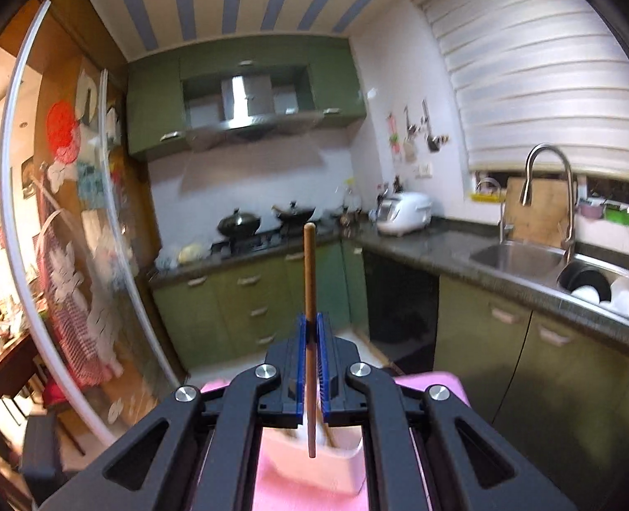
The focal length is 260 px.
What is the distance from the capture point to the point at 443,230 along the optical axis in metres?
1.310

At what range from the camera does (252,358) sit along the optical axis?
65.71 inches

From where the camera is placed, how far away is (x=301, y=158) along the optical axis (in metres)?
2.052

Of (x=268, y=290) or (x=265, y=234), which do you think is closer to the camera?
(x=268, y=290)

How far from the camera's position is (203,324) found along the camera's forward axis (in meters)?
1.497

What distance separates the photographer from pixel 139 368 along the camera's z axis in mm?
936

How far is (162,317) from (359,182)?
1862 mm

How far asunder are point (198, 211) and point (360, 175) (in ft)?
4.533

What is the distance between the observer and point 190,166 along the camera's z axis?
1.769m

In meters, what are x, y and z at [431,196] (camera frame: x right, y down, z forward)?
(0.763, -0.385, 1.508)

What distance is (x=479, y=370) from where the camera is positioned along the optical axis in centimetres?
70.3

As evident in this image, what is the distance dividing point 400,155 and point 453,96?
2.100 feet

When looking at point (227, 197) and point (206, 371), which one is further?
point (227, 197)

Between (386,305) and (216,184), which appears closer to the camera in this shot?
(386,305)

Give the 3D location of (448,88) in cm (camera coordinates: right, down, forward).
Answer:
(78.0, -96.1, 108.2)

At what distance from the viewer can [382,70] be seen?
1500 millimetres

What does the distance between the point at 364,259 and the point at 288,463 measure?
1.238 metres
